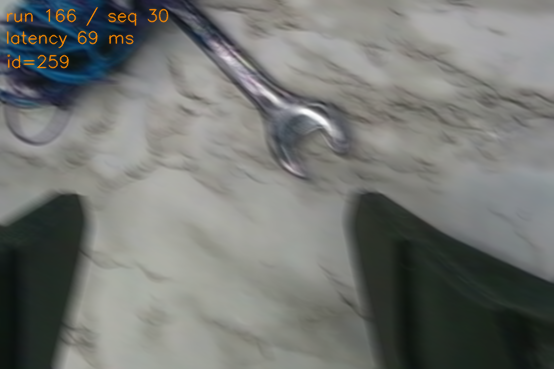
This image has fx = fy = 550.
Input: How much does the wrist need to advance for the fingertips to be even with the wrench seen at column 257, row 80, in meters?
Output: 0.075 metres
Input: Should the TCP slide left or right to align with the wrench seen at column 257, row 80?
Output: Right
